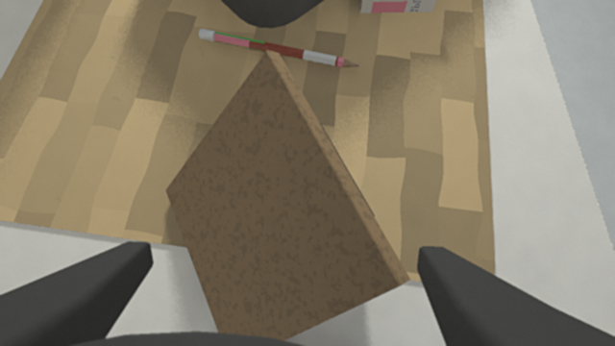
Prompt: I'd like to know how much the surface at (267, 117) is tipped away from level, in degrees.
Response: 46°.

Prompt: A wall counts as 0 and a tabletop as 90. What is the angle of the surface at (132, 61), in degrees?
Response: 90°.

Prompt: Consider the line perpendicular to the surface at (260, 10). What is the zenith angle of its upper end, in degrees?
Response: 90°.

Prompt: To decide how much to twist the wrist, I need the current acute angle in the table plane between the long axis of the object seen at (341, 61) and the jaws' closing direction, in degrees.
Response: 14°.

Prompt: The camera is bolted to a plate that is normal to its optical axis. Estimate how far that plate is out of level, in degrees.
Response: 21°.

